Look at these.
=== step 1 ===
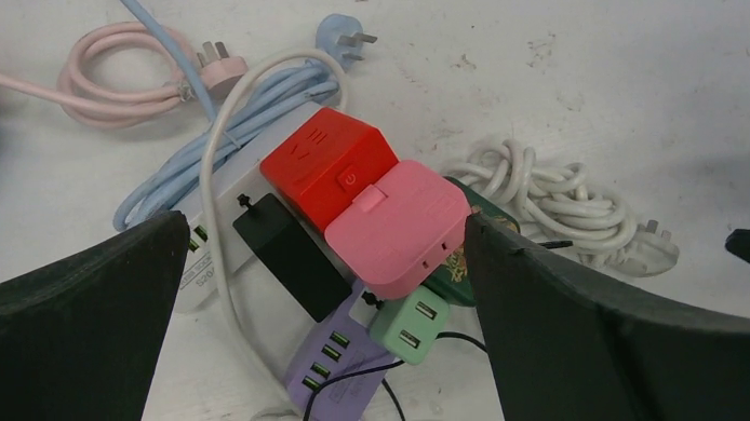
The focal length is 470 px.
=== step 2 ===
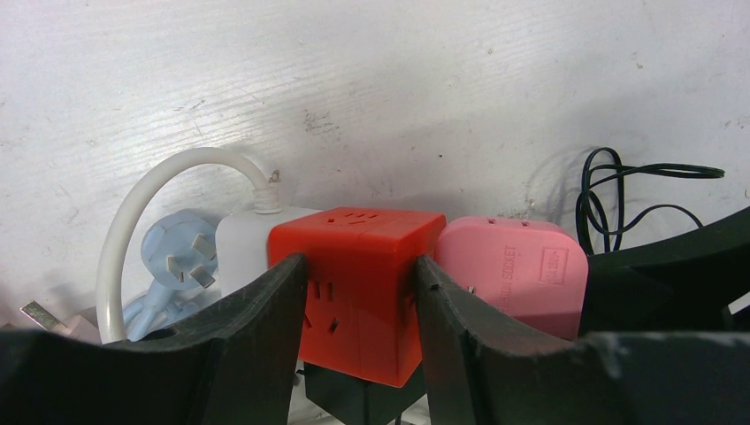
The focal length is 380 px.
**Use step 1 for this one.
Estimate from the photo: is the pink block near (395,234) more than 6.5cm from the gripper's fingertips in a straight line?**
yes

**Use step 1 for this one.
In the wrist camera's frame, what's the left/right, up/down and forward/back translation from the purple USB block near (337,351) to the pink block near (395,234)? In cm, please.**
2.8cm to the right, then 8.2cm up, then 6.5cm back

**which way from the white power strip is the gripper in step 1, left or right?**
right

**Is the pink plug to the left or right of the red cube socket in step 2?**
right

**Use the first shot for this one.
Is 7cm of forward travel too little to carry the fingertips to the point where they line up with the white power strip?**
yes

